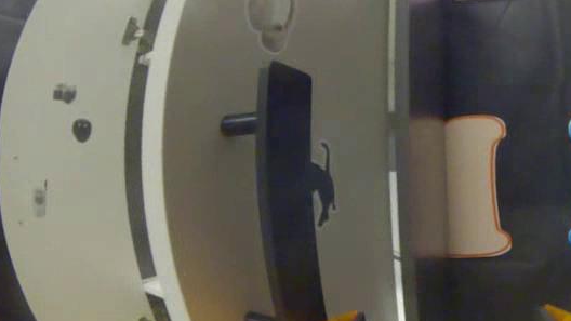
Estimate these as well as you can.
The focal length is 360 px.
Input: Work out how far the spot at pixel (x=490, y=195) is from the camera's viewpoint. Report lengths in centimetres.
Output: 57.3 centimetres.
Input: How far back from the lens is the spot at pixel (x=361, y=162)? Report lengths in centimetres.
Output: 29.0 centimetres.
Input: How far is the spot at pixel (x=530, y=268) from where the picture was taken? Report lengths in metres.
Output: 0.533 metres.
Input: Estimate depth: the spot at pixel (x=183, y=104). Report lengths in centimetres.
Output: 14.5 centimetres.
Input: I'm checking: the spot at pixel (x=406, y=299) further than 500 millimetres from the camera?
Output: No.
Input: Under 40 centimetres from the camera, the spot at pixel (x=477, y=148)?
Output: No.
